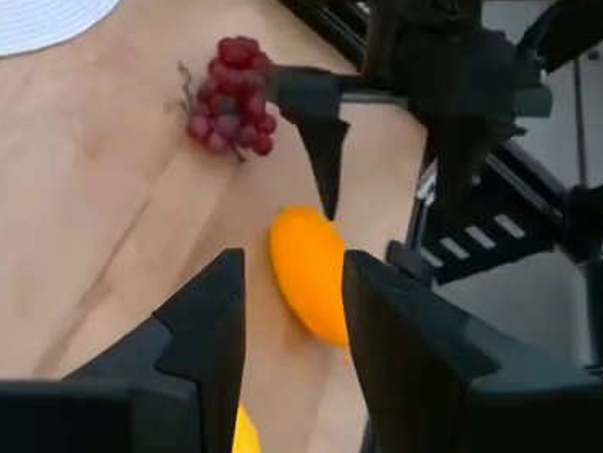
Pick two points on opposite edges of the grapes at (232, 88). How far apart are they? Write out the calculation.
Real size ≈ 9.8 cm
Edges: (232, 37), (232, 152)
Size in pixels = 152 - 37 = 115 px
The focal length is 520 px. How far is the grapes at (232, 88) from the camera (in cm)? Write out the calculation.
Depth = focal length × real size / size in pixels = 520 × 9.8 / 115 = 44.3 cm
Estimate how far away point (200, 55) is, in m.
0.47
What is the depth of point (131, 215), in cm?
36.6
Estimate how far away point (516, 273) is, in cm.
202.3
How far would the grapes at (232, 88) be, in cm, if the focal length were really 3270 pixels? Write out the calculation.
Depth = focal length × real size / size in pixels = 3270 × 9.8 / 115 = 278.7 cm
